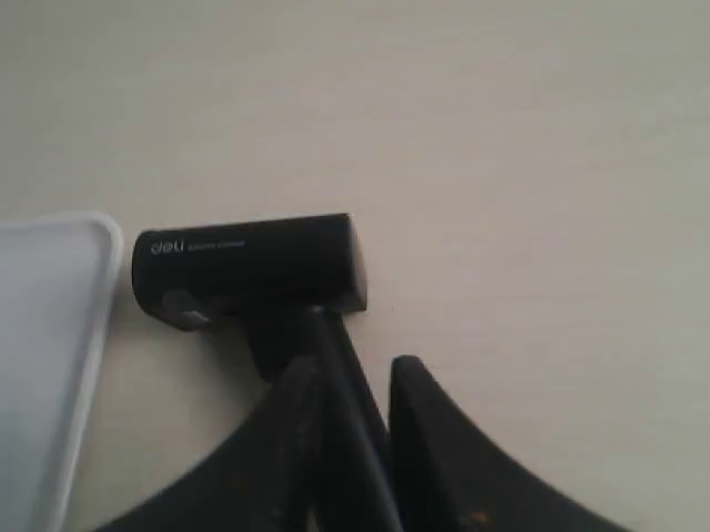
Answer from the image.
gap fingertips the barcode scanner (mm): 106
